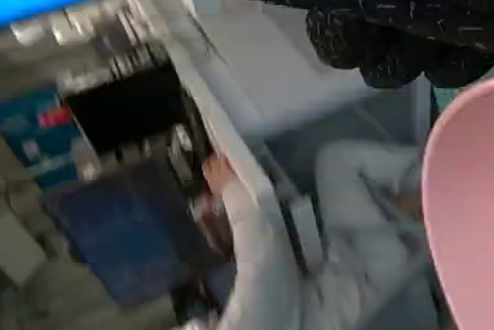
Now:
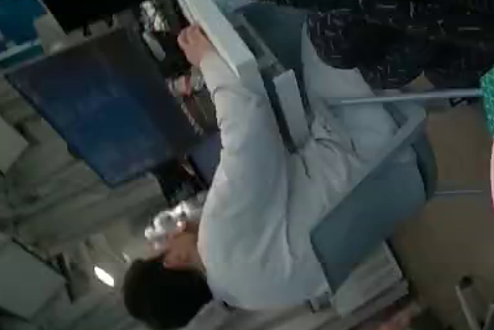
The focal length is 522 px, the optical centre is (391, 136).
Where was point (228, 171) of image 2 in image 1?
[241, 301]
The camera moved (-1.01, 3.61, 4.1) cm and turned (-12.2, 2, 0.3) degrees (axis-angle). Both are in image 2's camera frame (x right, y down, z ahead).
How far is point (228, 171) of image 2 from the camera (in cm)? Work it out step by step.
Same point in image 1: (241, 301)
Lens distortion: small
Without the rotation = (241, 301) rotated by (12.2, -2, -0.3) degrees = (228, 187)
Shift in y = 187 − 171 = 16 px
Pixels from centre = 187 − 136 = 51 px
Depth = (focal length × move down − pixels from centre × move ahead) ÷ shift = (522 × 3.61 − 51 × 4.1) ÷ 16 = (1884.42 − 209.1) ÷ 16 = 1675.32 ÷ 16 = 104.7 cm
